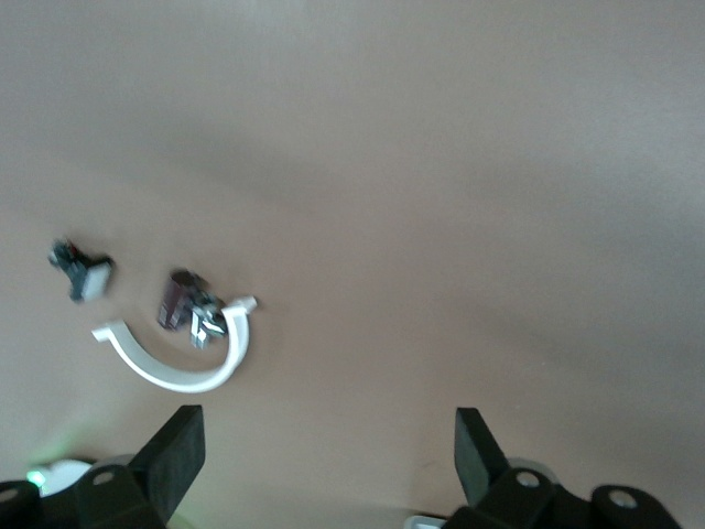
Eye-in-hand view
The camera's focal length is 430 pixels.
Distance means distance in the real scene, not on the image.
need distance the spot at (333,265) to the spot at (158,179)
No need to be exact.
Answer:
My estimate is 7 in.
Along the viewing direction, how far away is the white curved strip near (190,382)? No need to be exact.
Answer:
It's 19 in away.
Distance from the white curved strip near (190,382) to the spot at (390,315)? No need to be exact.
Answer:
About 10 in, straight-line.
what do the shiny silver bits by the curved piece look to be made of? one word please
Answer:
metal
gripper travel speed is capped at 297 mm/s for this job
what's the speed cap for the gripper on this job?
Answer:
297 mm/s
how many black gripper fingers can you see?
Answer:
there are two black gripper fingers.
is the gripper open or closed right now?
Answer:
it's open, with a wide gap between the two fingers.
